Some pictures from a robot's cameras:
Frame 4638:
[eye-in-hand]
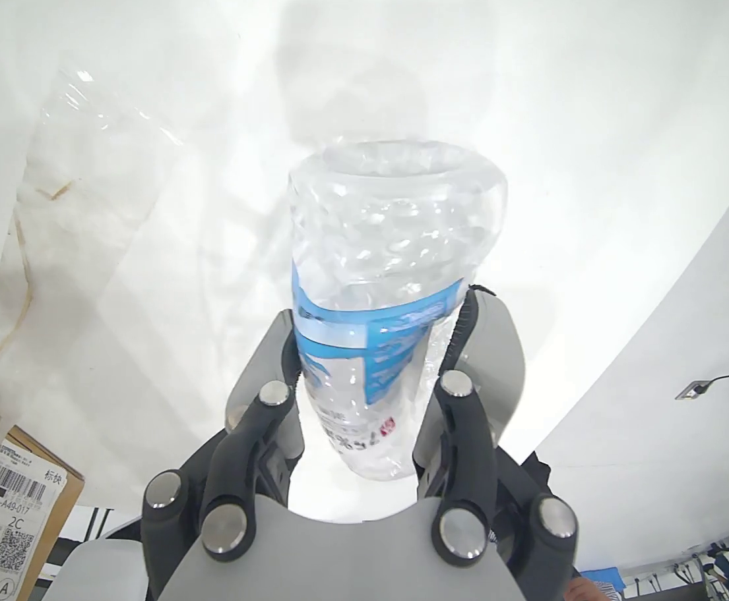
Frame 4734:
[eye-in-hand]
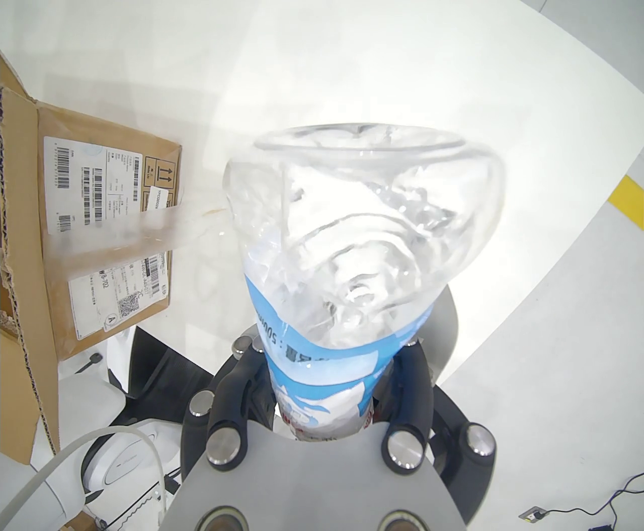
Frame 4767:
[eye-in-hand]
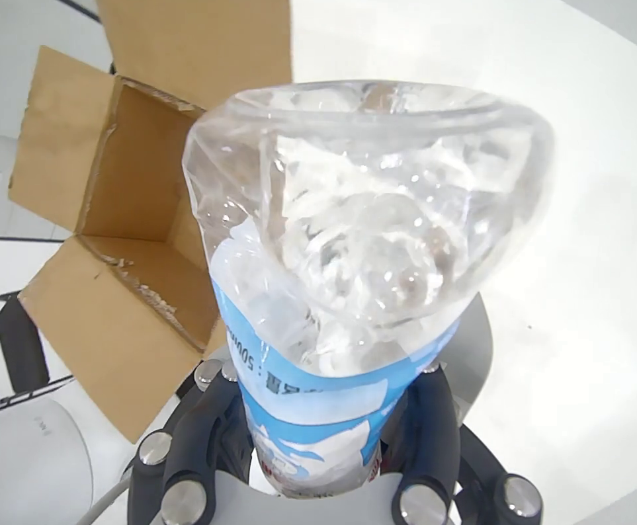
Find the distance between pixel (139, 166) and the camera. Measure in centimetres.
47.9 cm.
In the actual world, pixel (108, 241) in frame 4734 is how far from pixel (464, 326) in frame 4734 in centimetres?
41.8 cm.
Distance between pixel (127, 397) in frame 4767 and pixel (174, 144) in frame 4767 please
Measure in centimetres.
37.7 cm.
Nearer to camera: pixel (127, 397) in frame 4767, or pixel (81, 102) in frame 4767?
Pixel (127, 397) in frame 4767.
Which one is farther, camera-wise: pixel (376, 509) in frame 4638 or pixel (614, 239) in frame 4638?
Pixel (376, 509) in frame 4638.
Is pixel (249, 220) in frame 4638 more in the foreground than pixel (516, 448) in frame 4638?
Yep.
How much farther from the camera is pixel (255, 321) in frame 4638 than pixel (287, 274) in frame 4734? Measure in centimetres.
10.3 cm.
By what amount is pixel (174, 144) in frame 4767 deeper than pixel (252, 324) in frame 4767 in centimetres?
43.6 cm.
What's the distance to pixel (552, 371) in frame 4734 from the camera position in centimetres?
83.5 cm.
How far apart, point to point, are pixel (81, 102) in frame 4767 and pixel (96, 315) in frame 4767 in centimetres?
29.3 cm.
